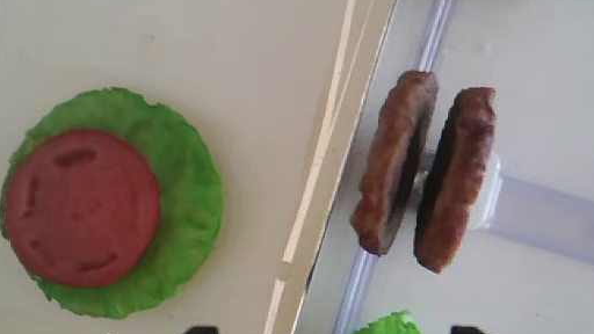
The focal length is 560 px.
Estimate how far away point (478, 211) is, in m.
0.312
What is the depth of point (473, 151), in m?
0.228
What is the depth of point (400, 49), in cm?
32.4
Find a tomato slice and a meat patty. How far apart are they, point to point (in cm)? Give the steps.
Tomato slice: at (82, 195), depth ~ 30.3 cm
Meat patty: at (405, 115), depth ~ 23.7 cm
Gap across the image ~ 16.6 cm
Depth gap = 30.3 - 23.7 = 6.6 cm
Straight-line distance = sqrt(gap across the image**2 + depth gap**2) = sqrt(16.6**2 + 6.6**2) = 17.9 cm
